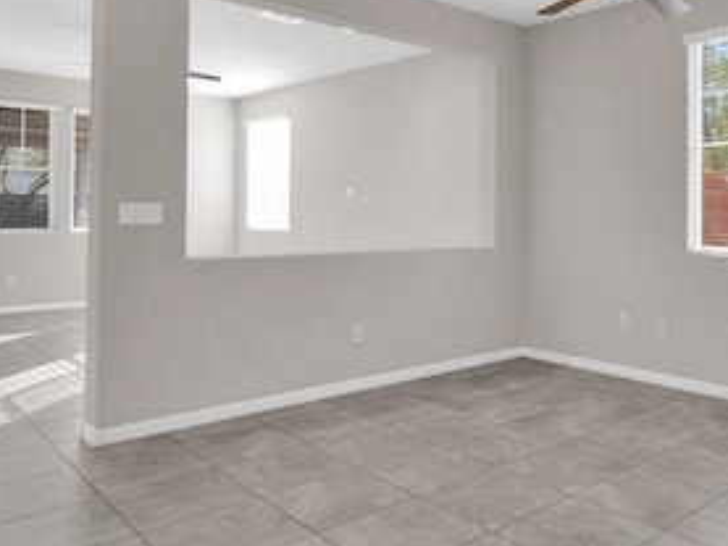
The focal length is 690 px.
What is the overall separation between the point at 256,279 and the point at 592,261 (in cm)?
257

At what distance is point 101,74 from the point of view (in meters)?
4.13

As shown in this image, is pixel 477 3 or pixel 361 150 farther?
pixel 361 150

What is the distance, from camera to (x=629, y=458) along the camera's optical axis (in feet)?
11.5

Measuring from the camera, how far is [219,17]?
6.44 meters

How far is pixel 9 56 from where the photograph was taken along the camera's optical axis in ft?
28.2

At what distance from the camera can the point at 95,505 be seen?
3497 millimetres

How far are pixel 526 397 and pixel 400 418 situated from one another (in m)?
0.93

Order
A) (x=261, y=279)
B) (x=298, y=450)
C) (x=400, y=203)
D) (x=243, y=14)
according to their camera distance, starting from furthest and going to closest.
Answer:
(x=400, y=203)
(x=243, y=14)
(x=261, y=279)
(x=298, y=450)

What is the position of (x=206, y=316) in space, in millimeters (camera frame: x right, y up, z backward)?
(-877, -235, -4583)

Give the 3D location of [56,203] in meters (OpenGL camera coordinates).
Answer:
(-3.72, 0.96, -10.03)

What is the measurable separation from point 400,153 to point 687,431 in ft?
15.8

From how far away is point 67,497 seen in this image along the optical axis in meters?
3.63

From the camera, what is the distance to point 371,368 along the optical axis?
209 inches

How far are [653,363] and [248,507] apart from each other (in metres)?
3.11

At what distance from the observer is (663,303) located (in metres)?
4.83

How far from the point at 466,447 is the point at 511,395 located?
1120 millimetres

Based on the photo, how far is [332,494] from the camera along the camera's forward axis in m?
3.37

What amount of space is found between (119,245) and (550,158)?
333 centimetres

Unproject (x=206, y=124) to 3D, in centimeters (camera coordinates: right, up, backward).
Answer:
(-221, 228, -1110)

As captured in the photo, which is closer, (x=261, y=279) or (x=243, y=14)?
(x=261, y=279)

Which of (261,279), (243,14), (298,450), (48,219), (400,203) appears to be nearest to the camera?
(298,450)

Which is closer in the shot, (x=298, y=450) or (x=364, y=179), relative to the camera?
(x=298, y=450)
